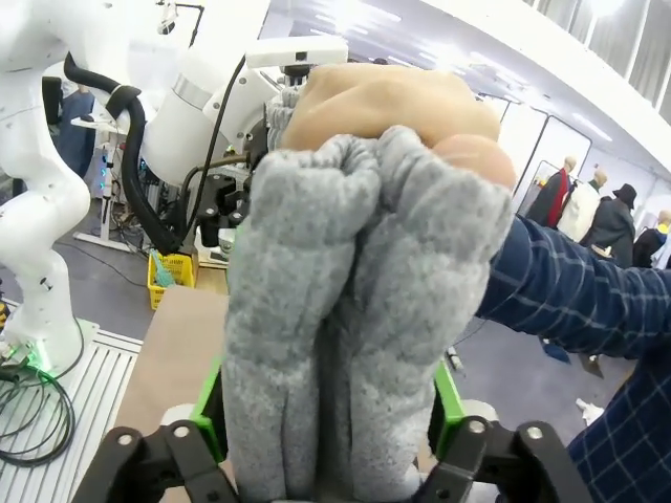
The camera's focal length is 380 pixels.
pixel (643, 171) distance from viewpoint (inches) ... 169.7
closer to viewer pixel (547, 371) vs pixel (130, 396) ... pixel (130, 396)
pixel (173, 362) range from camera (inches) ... 25.5
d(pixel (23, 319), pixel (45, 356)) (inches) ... 3.6
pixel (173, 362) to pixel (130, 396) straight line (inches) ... 4.7
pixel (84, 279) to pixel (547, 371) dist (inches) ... 133.1
